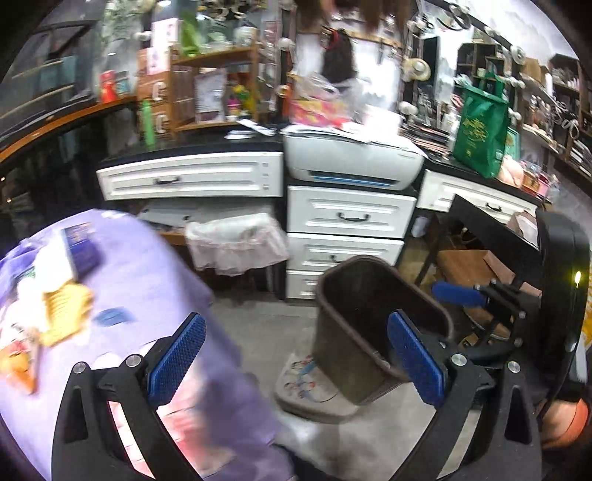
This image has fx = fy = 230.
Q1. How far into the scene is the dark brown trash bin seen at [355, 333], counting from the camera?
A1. 36.6 cm

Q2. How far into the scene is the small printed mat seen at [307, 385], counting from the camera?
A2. 55.0 cm

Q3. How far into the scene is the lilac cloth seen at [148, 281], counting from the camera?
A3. 22.3 cm

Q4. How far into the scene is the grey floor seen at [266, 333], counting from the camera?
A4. 92.9 cm

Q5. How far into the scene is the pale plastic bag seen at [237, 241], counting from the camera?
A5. 76.1 cm

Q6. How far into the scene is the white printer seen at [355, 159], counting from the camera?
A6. 57.3 cm

